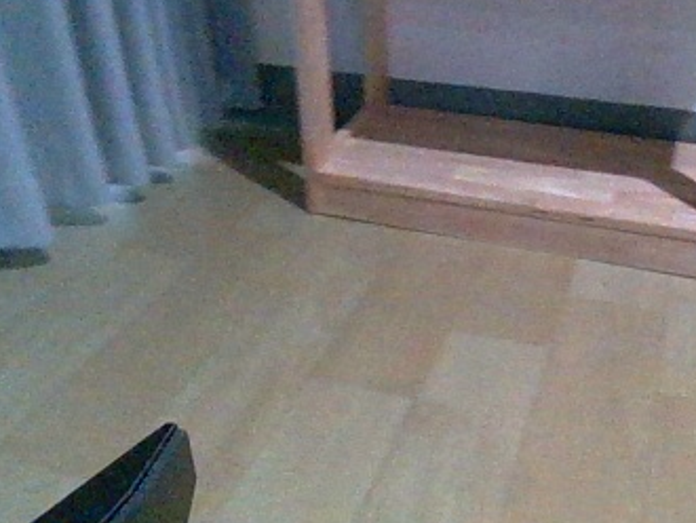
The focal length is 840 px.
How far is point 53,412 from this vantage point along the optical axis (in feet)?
2.92

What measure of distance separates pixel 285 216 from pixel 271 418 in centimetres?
44.9

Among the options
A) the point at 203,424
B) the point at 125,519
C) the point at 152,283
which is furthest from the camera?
the point at 152,283

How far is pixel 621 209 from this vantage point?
110.5 centimetres

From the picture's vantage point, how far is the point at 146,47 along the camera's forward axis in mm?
1256

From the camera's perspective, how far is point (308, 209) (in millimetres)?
1275

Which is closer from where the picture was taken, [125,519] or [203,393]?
[125,519]

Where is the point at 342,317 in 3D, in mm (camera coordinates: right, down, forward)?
(-4, 68, 1024)

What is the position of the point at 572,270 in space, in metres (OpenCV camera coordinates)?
(0.300, 0.013, 1.099)

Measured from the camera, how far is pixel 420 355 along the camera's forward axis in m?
0.95

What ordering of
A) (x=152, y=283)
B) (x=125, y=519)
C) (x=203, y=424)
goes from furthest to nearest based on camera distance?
(x=152, y=283) > (x=203, y=424) > (x=125, y=519)

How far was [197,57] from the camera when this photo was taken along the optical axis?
1.41 m

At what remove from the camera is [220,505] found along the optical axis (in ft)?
2.53

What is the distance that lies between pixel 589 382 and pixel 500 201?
327mm

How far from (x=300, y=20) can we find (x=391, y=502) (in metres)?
0.63

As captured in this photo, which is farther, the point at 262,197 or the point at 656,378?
the point at 262,197

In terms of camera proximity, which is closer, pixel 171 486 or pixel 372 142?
pixel 171 486

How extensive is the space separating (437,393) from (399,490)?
0.480 ft

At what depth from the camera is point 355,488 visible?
2.565 ft

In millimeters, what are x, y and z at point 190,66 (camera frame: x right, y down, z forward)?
(-247, -312, 1396)

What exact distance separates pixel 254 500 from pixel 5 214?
549mm

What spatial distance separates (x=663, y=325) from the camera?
0.98 meters

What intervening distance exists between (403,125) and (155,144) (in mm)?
388
